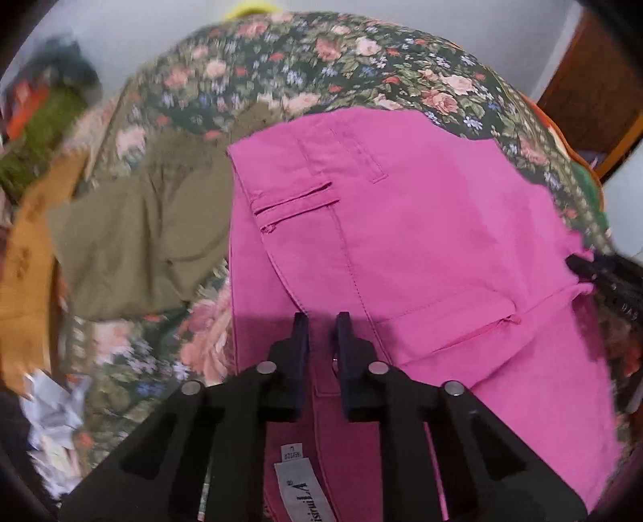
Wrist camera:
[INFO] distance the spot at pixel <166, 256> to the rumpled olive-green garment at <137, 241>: 3.9 centimetres
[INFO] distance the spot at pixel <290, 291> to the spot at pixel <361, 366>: 5.5 centimetres
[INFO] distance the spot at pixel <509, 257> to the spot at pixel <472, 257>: 3.8 centimetres
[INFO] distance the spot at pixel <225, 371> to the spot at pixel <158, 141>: 26.8 centimetres
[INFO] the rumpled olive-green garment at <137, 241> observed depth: 19.7 centimetres
